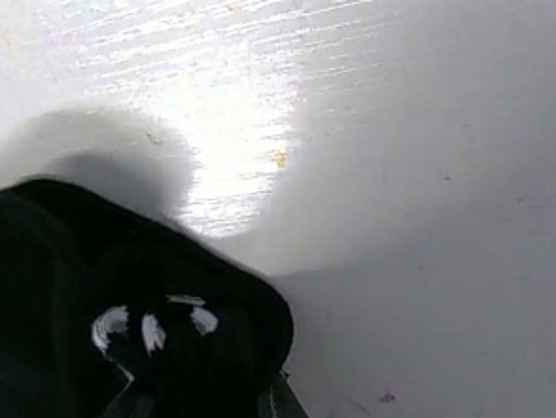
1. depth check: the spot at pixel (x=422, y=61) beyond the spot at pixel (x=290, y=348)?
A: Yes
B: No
B: No
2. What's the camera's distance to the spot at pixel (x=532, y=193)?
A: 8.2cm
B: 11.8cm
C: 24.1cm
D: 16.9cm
B: 11.8cm
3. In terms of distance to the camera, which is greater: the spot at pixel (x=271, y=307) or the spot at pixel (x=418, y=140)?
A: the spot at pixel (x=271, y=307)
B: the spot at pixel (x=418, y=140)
A: the spot at pixel (x=271, y=307)
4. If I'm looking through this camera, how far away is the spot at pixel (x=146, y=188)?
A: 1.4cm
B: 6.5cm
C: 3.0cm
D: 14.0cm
D: 14.0cm
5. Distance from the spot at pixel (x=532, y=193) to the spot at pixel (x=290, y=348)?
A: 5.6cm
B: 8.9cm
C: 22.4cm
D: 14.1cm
A: 5.6cm
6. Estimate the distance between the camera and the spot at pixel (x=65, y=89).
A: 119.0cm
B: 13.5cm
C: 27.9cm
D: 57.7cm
B: 13.5cm
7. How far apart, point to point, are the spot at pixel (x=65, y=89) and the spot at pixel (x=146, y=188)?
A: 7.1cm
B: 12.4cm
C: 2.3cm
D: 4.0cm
C: 2.3cm
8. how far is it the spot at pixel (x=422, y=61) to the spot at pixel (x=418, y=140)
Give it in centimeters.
1.3cm.
